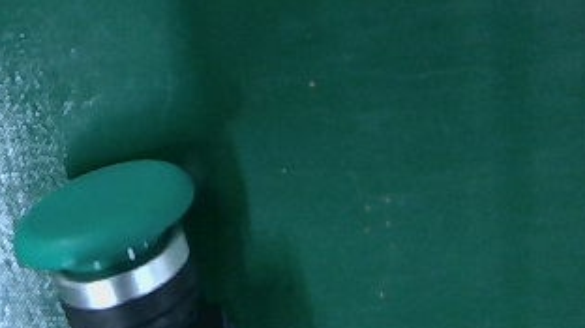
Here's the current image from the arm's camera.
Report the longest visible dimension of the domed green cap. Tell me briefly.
Tip to tip, the domed green cap measures about 4.0 centimetres.
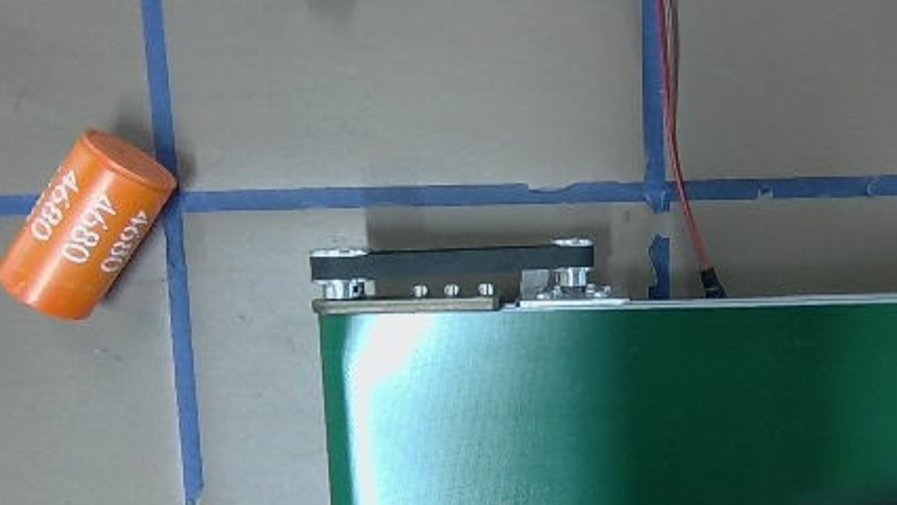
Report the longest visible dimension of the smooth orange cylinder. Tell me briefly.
Tip to tip, the smooth orange cylinder measures about 8.8 centimetres.
